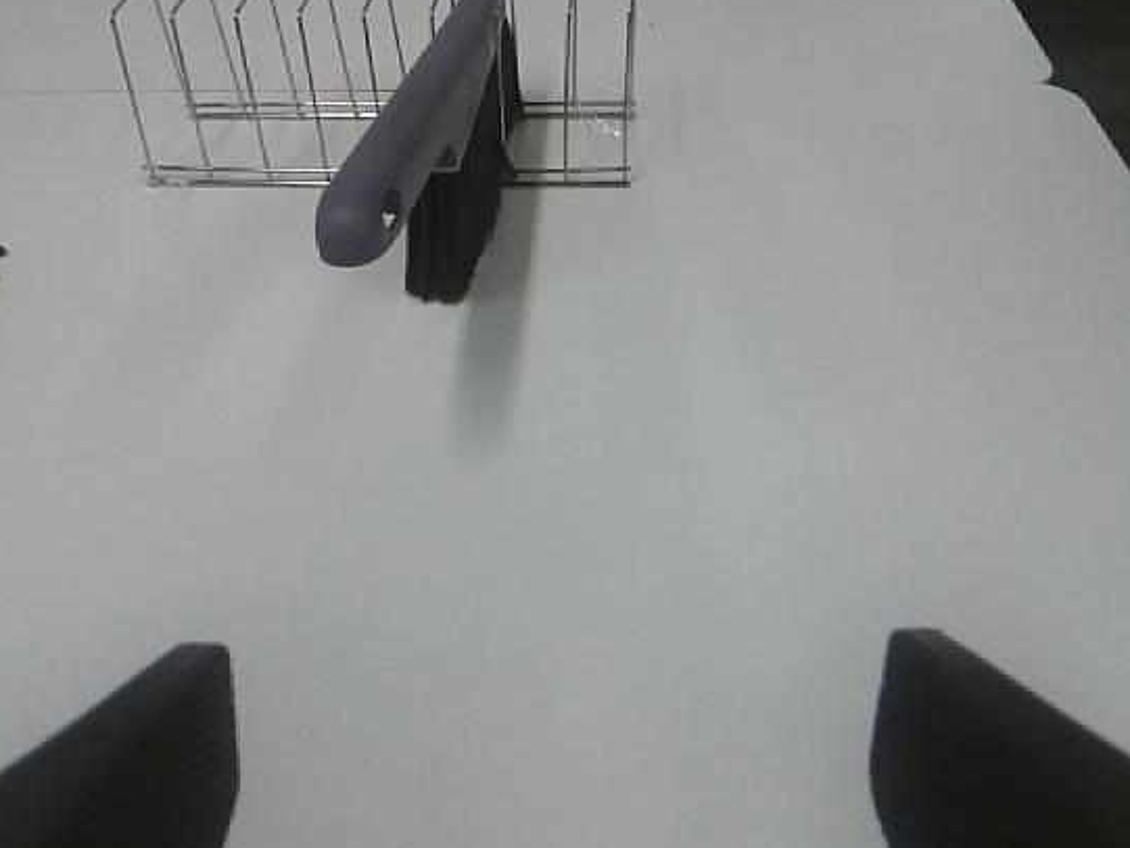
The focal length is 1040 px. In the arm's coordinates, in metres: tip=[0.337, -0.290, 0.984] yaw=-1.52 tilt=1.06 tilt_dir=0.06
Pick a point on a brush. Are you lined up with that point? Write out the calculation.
Brush: pixel (427, 130)
Spot straight below the gripper: below the picture
Gap right in the picture ≈ -0.050 m
Gap up in the picture ≈ 0.342 m
Picture right, in the arm's axes = (cos(yaw), sin(yaw)) = (cos(-1.52), sin(-1.52)) = (0.051, -0.999)
Picture up, in the arm's axes = (-sin(yaw), cos(yaw)) = (0.999, 0.051)
Move = gap right * picture right + gap up * picture up = -0.050 * (0.051, -0.999) + 0.342 * (0.999, 0.051) = (0.339, 0.067) m
Goal = tip + move = (0.337, -0.290) + (0.339, 0.067) = (0.676, -0.223) m
Length of the move = sqrt(0.339^2 + 0.067^2) = 0.346 m
Lined up (within 0.02 m)? 0.346 >= 0.02, so no
